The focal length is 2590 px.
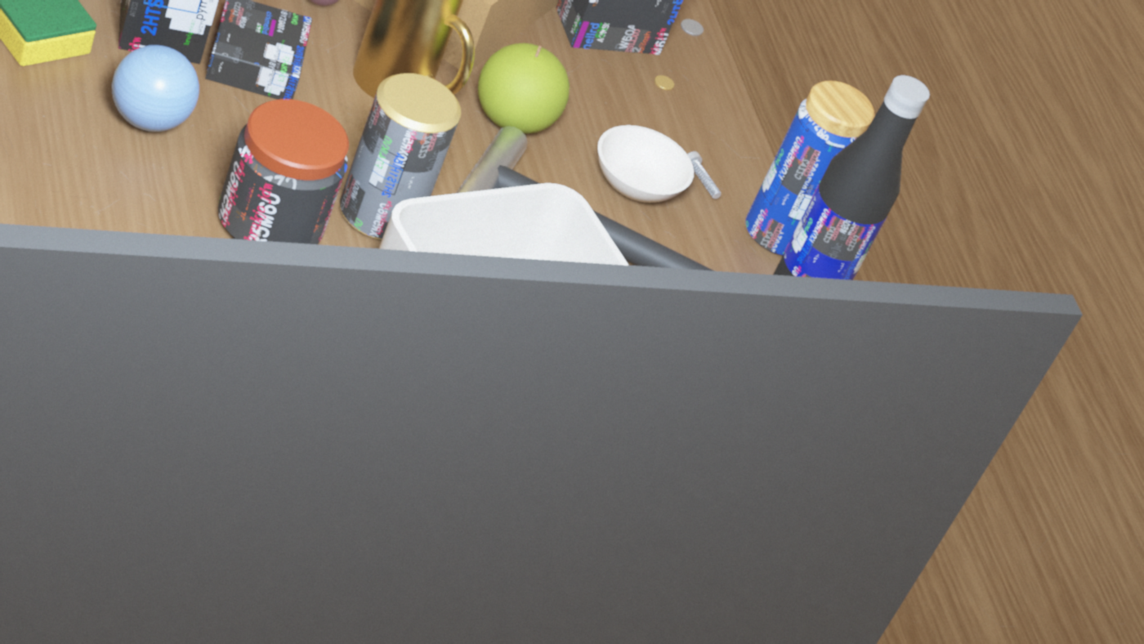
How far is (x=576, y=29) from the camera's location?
227.0 centimetres

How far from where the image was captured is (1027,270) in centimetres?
383.4

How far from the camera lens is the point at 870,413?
185.3 centimetres

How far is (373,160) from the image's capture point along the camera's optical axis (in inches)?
77.63

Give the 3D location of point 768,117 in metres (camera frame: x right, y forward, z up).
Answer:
(0.296, 3.903, 0.308)

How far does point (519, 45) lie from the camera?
2.146 metres

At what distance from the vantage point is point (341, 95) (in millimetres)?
2133

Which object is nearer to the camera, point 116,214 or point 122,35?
point 116,214

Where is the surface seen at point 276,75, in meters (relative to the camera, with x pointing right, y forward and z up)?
(-0.238, 2.085, 0.198)

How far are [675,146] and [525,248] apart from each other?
7.80 inches

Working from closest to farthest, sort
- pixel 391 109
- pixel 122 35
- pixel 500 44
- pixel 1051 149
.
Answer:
pixel 391 109, pixel 122 35, pixel 500 44, pixel 1051 149

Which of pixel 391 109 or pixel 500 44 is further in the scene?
pixel 500 44

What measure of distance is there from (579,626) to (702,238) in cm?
36.9

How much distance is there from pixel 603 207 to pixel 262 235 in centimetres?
32.0

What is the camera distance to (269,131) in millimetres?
1923

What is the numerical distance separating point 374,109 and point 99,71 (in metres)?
0.251

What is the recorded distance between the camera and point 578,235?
6.626 ft
